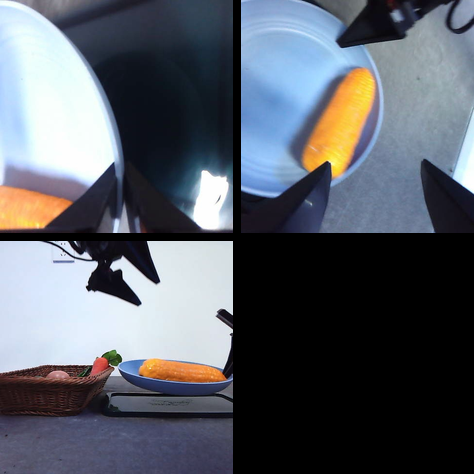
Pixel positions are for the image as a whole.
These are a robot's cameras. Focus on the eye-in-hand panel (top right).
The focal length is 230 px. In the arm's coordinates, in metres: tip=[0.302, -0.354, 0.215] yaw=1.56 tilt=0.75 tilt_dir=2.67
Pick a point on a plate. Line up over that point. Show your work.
Plate: at (262, 86)
Going straight down, the gripper lands at: (319, 176)
Error right in the picture ≈ -0.076 m
Error up in the picture ≈ 0.097 m
Picture right, in the arm's axes = (cos(yaw), sin(yaw)) = (cos(1.56), sin(1.56)) = (0.011, 1.000)
Picture up, in the arm's axes = (-sin(yaw), cos(yaw)) = (-1.000, 0.011)
Move = error right × picture right + error up × picture up = -0.076 × (0.011, 1.000) + 0.097 × (-1.000, 0.011) = (-0.098, -0.075) m
New position = tip + move = (0.302, -0.354) + (-0.098, -0.075) = (0.204, -0.429) m
Length of the move = √((-0.098)² + (-0.075)²) = 0.123 m
Lined up before moving (within 0.02 m)? 0.123 ≥ 0.02, so no
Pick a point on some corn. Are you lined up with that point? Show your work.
Corn: at (340, 122)
Going straight down, the gripper lands at: (319, 176)
Error right in the picture ≈ 0.009 m
Error up in the picture ≈ 0.058 m
Picture right, in the arm's axes = (cos(yaw), sin(yaw)) = (cos(1.56), sin(1.56)) = (0.011, 1.000)
Picture up, in the arm's axes = (-sin(yaw), cos(yaw)) = (-1.000, 0.011)
Move = error right × picture right + error up × picture up = 0.009 × (0.011, 1.000) + 0.058 × (-1.000, 0.011) = (-0.058, 0.010) m
New position = tip + move = (0.302, -0.354) + (-0.058, 0.010) = (0.244, -0.344) m
Length of the move = √((-0.058)² + 0.010²) = 0.059 m
Lined up (within 0.02 m)? 0.059 ≥ 0.02, so no
